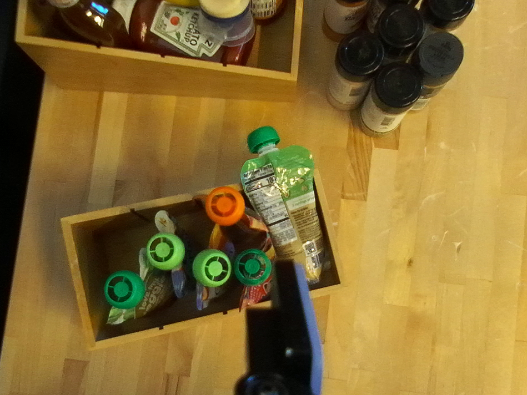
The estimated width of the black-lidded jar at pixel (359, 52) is 39mm.
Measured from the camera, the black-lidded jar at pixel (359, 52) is 547mm away.
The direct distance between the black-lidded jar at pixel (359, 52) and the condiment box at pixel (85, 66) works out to 275mm.
